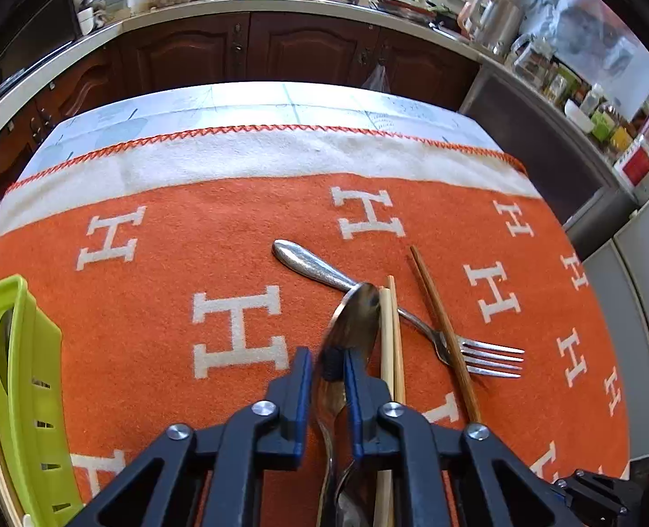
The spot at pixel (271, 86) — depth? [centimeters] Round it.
29cm

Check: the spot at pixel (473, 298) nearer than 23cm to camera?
Yep

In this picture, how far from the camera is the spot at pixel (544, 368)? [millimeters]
149mm

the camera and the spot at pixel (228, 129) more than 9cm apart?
Yep

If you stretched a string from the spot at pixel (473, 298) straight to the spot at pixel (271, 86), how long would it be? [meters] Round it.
0.32m

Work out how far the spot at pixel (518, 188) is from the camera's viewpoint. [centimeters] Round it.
28cm

